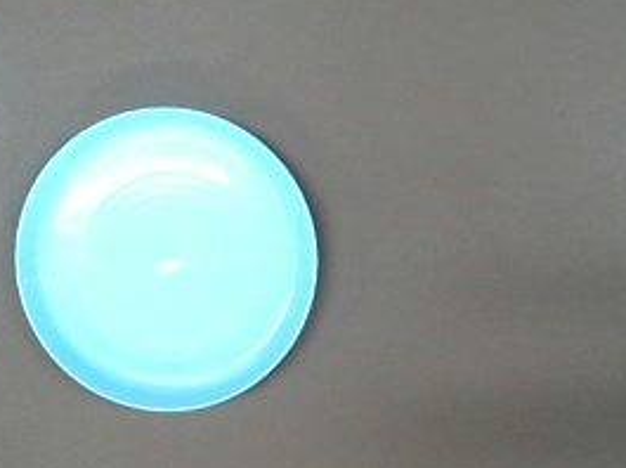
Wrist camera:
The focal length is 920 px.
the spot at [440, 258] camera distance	22.5 inches
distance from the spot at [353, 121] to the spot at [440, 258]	4.0 inches
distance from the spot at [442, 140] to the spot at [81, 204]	8.9 inches
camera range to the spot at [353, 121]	22.5 inches
